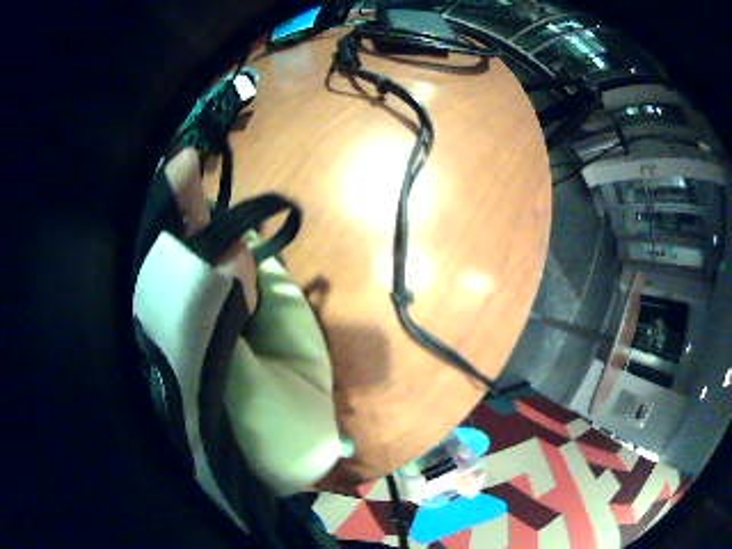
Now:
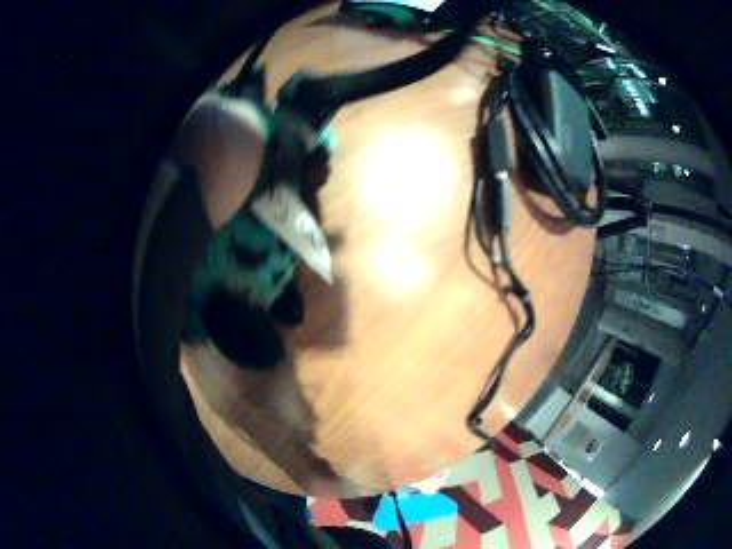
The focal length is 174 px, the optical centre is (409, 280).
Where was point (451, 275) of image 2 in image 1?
[307, 102]
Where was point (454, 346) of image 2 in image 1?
[319, 149]
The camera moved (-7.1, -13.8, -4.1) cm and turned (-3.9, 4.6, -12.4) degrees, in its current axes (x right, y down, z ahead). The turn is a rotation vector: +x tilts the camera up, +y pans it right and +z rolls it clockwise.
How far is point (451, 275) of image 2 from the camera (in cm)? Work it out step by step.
Same point in image 1: (307, 102)
Lens distortion: too large to triangulate
Estimated depth ≈ 9.6 cm
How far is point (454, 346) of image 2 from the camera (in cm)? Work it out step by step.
Same point in image 1: (319, 149)
Lens distortion: too large to triangulate
Estimated depth ≈ 11.0 cm
